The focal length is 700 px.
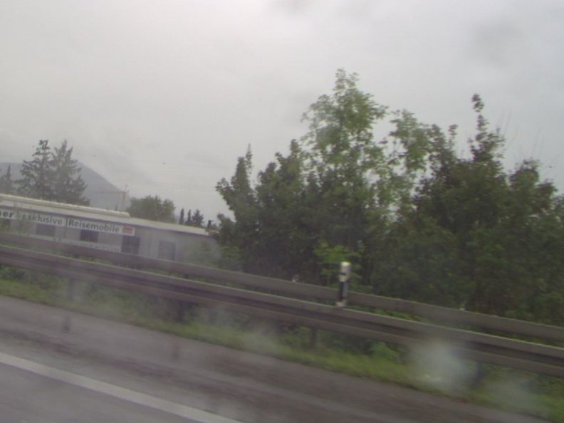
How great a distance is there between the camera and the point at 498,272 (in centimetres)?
1532

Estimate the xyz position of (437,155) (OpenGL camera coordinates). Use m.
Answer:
(3.51, 1.26, -17.58)

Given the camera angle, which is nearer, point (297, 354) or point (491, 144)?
point (297, 354)

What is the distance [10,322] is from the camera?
8043 mm

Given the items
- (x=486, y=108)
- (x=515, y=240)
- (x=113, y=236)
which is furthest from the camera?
(x=113, y=236)

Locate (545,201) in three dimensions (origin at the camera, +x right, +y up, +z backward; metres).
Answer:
(5.57, 0.22, -16.95)

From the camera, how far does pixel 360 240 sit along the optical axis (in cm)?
1981

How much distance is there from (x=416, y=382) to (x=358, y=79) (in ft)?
36.4

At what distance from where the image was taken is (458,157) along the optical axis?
669 inches

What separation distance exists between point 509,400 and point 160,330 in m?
4.23

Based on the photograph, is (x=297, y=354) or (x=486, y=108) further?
(x=486, y=108)

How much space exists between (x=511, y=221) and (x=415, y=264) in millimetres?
2050

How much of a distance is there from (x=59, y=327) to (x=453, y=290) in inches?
355

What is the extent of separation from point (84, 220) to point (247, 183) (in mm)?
58610

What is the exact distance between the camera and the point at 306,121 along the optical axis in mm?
18092

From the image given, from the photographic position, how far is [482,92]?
53.7ft

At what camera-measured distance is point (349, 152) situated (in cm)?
1809

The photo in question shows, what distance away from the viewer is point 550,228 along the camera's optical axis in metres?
15.3

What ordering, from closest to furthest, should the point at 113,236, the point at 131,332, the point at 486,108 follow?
the point at 131,332, the point at 486,108, the point at 113,236

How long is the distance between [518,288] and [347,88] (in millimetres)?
6085

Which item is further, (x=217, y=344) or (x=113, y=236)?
(x=113, y=236)

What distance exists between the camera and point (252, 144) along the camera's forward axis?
20.8m

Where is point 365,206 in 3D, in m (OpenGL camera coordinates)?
(2.04, 0.12, -18.77)
